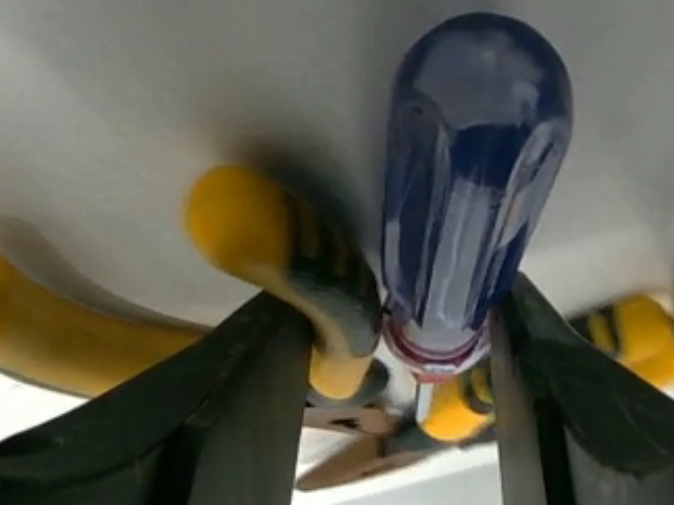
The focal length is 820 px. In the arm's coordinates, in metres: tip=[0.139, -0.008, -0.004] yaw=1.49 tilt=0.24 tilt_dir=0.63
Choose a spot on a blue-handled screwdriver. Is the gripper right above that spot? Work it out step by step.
Blue-handled screwdriver: at (473, 165)
Going straight down, the gripper lands at: (393, 285)
Gap right in the image ≈ 0.011 m
Gap up in the image ≈ 0.056 m
Image right, in the arm's axes = (cos(yaw), sin(yaw)) = (cos(1.49), sin(1.49)) = (0.081, 0.997)
Image up, in the arm's axes = (-sin(yaw), cos(yaw)) = (-0.997, 0.081)
Move = gap right · image right + gap up · image up = 0.011 · (0.081, 0.997) + 0.056 · (-0.997, 0.081) = (-0.055, 0.016) m
Target = tip + move = (0.139, -0.008) + (-0.055, 0.016) = (0.084, 0.008) m
Distance to move = √((-0.055)² + 0.016²) = 0.057 m
Lined up (within 0.02 m)? 0.057 ≥ 0.02, so no
